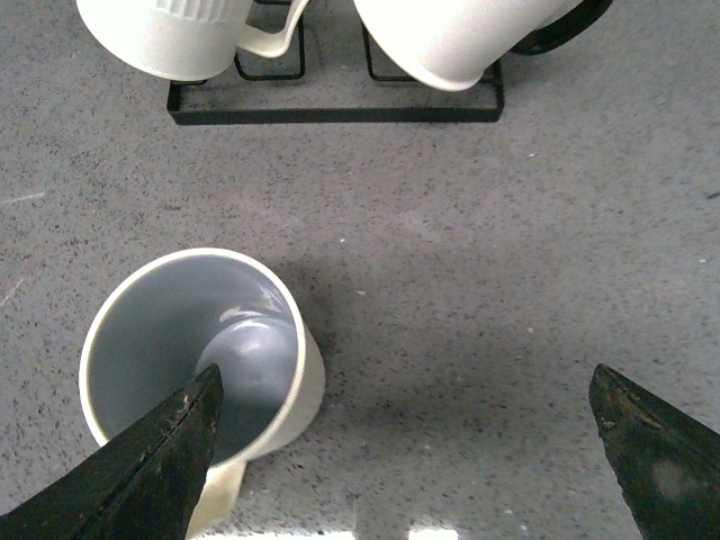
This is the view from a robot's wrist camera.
The off-center distance of the cup near column 198, row 308 from the gripper centerline is 9 cm left.
The image puts the cup near column 198, row 308 at a depth of 22 cm.
